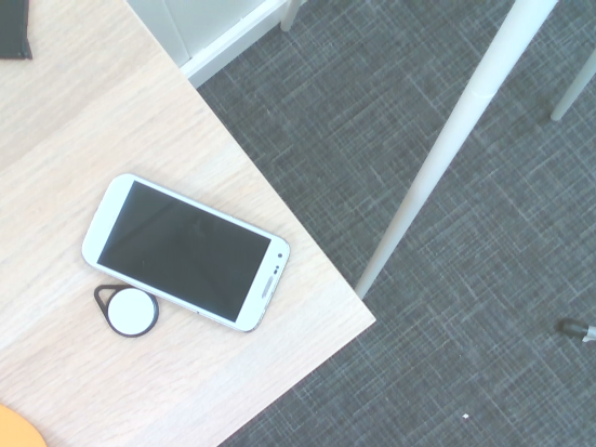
The white phone near (187,252) has a width of six centimetres.
distance from the white phone near (187,252) to the round white tag near (132,311) is roughly five centimetres
The estimated length of the white phone near (187,252) is thirteen centimetres.
